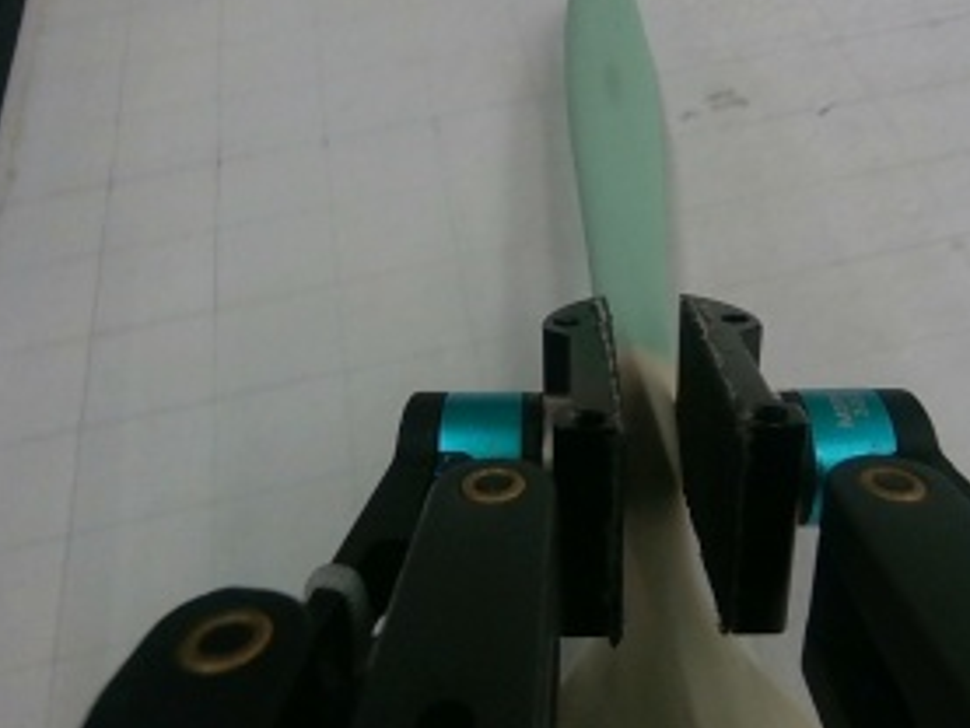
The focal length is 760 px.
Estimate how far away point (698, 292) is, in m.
0.144
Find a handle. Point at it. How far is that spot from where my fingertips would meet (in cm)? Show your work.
Where the fingertips would meet: at (627, 378), depth ≈ 11.2 cm
Handle: at (618, 141), depth ≈ 15.6 cm
Ahead = object depth - fingertip depth = 15.6 - 11.2 = 4.4 cm
Right of the fingertips ≈ 0.2 cm
Down from the fingertips ≈ -4.6 cm
Total distance = sqrt(ahead^2 + right^2 + down^2) = sqrt(4.4^2 + 0.2^2 + (-4.6)^2) = 6.4 cm
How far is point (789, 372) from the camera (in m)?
0.138
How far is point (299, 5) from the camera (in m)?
0.200
